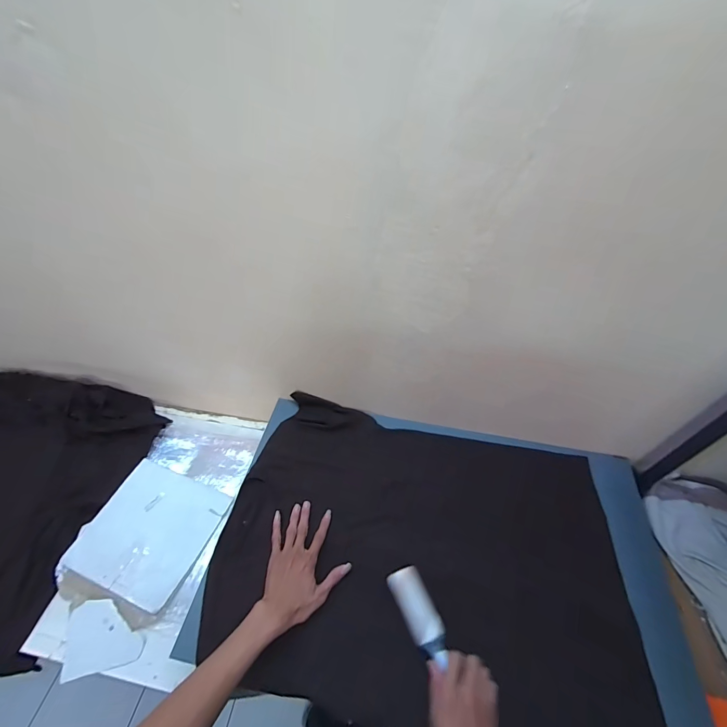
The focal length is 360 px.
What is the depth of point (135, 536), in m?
0.784
